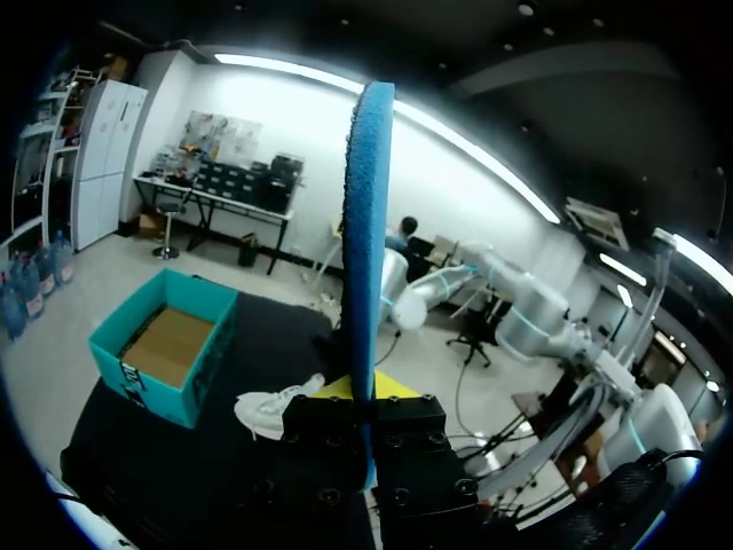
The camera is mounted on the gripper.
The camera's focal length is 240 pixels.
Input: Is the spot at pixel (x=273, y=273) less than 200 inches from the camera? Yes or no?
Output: yes
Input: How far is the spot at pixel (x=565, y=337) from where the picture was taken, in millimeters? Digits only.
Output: 482
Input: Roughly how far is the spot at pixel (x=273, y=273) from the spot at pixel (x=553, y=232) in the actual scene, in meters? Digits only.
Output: 5.280
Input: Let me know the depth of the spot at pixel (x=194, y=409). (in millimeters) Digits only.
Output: 375
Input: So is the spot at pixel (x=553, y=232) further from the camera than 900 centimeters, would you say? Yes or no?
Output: no
